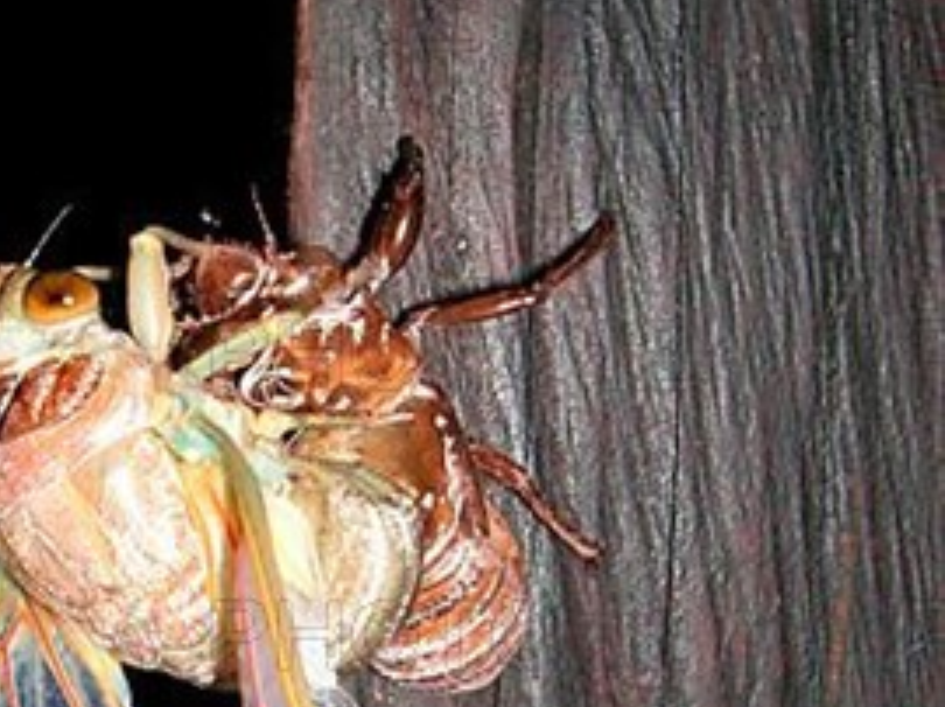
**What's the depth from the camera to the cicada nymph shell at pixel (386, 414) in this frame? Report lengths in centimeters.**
15.7 cm

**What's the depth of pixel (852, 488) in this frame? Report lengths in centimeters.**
16.1 cm

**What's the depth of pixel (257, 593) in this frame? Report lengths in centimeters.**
15.5 cm

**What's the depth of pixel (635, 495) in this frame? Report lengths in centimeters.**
15.8 cm

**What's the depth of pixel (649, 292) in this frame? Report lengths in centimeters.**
15.7 cm

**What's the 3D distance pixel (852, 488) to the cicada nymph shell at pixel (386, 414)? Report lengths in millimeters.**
24 mm

